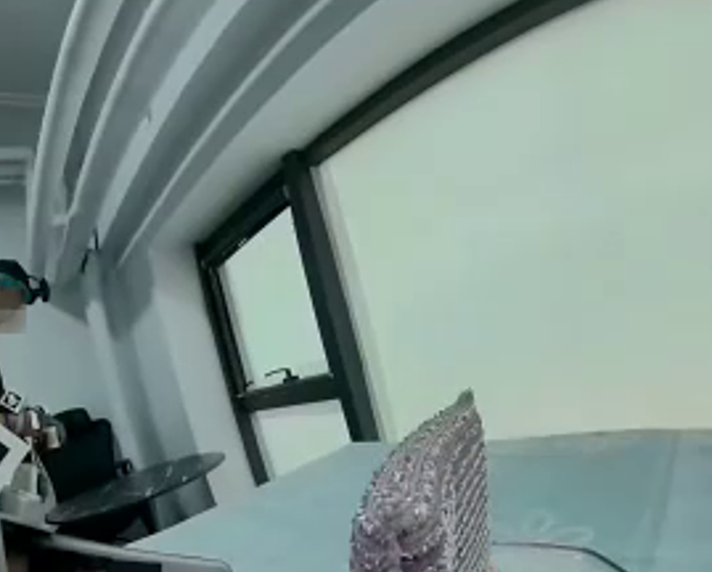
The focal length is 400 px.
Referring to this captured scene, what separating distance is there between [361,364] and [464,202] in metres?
0.682

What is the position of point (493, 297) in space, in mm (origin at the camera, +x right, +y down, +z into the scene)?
(394, 25, 1111)

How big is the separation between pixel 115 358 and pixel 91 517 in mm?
1369

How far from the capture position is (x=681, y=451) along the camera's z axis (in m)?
0.419

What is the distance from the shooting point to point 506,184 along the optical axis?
1076 mm

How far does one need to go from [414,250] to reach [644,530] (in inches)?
42.91

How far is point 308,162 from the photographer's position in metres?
1.589

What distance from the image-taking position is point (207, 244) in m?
2.173

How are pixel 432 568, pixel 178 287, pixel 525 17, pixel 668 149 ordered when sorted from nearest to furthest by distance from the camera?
pixel 432 568
pixel 668 149
pixel 525 17
pixel 178 287

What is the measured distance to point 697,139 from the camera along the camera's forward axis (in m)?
0.725

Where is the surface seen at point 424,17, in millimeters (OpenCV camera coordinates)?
(163, -727, 1006)

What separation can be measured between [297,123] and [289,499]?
120.2cm

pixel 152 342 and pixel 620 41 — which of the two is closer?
pixel 620 41

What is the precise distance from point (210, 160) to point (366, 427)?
116.4 centimetres

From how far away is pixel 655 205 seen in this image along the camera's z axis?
0.801 meters

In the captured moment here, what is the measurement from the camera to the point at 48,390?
90.67 inches

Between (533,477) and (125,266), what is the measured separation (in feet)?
8.577

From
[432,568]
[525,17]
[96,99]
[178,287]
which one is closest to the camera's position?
[432,568]

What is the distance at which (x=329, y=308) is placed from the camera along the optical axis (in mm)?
1463

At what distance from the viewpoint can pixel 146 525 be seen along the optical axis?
141.6cm

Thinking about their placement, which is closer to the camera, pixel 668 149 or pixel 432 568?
pixel 432 568

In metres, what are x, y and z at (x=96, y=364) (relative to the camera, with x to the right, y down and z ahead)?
(-1.802, 0.461, 2.523)

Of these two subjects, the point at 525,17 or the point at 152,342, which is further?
the point at 152,342
